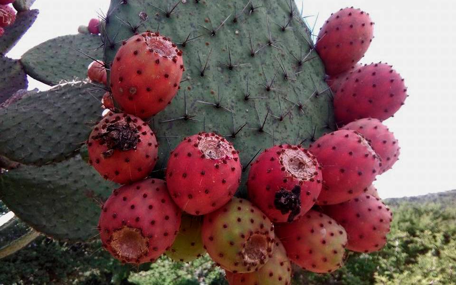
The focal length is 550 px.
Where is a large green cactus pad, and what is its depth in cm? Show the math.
Position in the image: (62, 58)
Endpoints: (24, 69), (100, 46)
Apparent size = √((100 - 24)² + (69 - 46)²) = 79 px
True size ≈ 15.1 cm
Depth = focal length · true size / apparent size = 550 · 15.1 / 79 = 105.1 cm
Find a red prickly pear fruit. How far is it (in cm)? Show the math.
Position in the image: (146, 74)
Endpoints: (133, 114), (158, 33)
Apparent size = √((158 - 133)² + (114 - 33)²) = 85 px
True size ≈ 6.5 cm
Depth = focal length · true size / apparent size = 550 · 6.5 / 85 = 42.1 cm
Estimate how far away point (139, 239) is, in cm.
40.2
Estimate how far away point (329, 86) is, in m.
0.591
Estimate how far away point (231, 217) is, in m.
0.413
